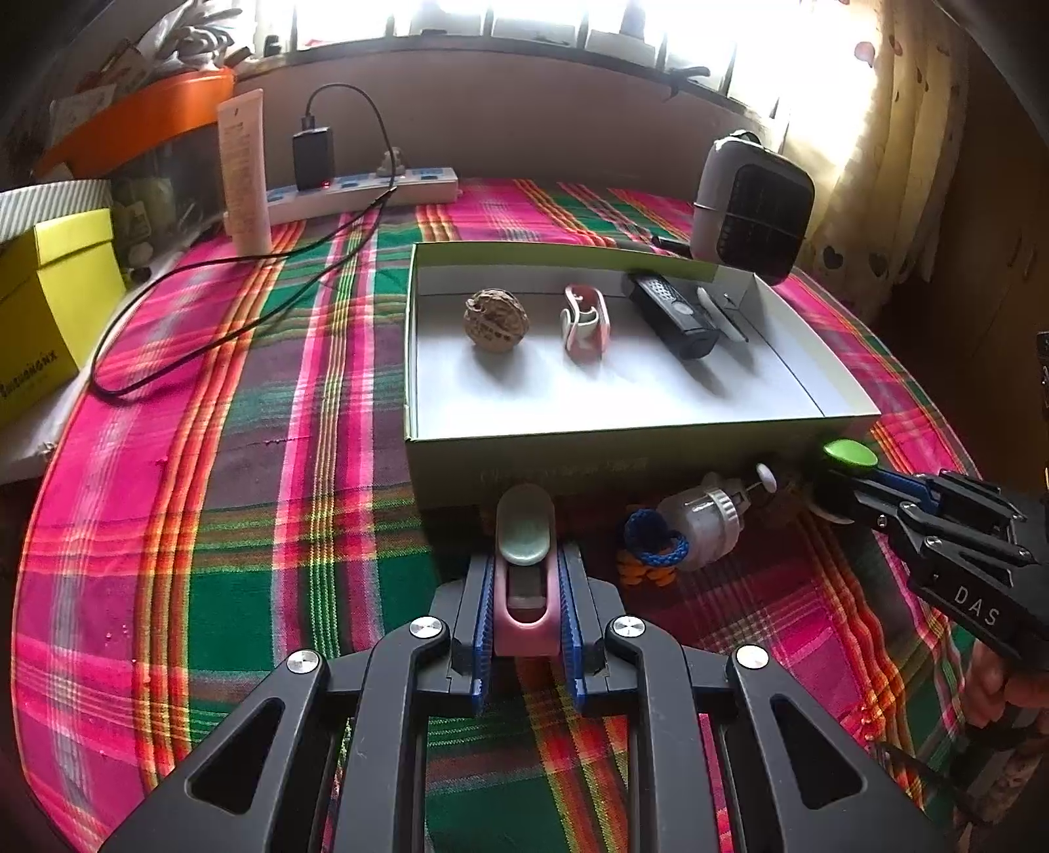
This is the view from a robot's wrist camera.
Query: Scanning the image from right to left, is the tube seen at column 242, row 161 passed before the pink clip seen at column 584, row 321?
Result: no
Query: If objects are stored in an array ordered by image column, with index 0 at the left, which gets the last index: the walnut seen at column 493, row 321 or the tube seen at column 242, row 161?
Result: the walnut
